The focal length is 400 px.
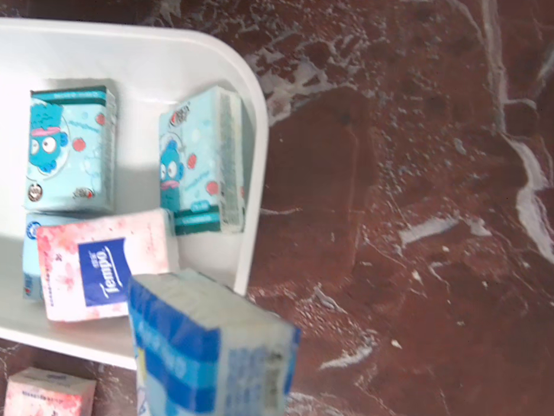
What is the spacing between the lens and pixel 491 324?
0.835 ft

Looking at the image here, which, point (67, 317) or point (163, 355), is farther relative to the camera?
point (67, 317)

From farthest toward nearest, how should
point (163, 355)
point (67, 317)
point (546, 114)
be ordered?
point (546, 114) > point (67, 317) > point (163, 355)

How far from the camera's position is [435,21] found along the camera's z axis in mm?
272

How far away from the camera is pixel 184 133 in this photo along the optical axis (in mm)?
223

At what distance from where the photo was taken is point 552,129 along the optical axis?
0.869 ft

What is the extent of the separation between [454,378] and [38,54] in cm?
30.8

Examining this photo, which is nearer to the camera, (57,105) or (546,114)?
(57,105)

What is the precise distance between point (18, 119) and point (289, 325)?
27.9 centimetres

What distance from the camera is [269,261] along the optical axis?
259mm

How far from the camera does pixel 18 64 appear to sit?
24.1 centimetres

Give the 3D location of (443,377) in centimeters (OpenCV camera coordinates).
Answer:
(9.5, 9.4, 25.2)

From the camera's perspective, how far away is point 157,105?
26.4 centimetres

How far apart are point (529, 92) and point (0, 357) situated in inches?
14.95

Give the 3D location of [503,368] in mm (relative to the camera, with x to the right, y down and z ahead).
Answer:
(127, 87, 252)

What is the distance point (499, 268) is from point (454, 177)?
0.182 ft

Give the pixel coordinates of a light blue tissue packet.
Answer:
(215, 387)

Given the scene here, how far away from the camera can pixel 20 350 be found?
25.4 cm
